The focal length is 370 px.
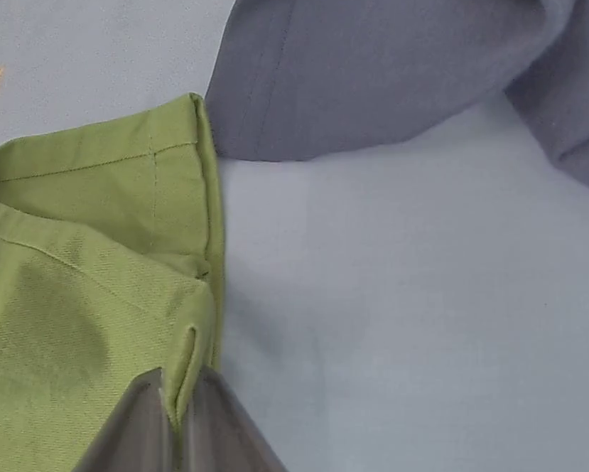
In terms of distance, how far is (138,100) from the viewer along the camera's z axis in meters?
0.136

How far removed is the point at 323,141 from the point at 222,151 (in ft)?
0.108

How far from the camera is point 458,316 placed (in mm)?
88

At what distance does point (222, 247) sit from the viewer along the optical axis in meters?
0.108

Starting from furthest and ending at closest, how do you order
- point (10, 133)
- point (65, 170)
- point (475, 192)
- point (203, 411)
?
point (10, 133) > point (65, 170) > point (475, 192) > point (203, 411)

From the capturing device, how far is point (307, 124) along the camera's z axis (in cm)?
10.5

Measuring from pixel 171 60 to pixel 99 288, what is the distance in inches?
3.88

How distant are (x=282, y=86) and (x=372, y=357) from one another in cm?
8.0

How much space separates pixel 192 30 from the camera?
13.6 cm

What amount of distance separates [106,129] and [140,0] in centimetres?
8.9

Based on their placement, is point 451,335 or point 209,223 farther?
point 209,223

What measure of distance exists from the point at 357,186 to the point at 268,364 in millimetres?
52

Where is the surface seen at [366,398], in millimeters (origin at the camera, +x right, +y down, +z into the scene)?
(19, 39, 90)

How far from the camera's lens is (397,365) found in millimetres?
90

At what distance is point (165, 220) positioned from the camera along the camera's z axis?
110 mm

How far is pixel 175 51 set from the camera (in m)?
0.136

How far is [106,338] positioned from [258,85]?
0.092 meters

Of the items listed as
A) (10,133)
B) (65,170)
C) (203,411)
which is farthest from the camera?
(10,133)

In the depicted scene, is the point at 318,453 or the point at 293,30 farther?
the point at 293,30

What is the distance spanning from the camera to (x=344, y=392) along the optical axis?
9.2 cm

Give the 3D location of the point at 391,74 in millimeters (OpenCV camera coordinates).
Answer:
(28, -42, 98)

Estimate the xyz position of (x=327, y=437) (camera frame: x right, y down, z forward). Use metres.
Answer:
(0.011, 0.049, 0.090)

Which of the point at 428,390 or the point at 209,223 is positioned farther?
the point at 209,223
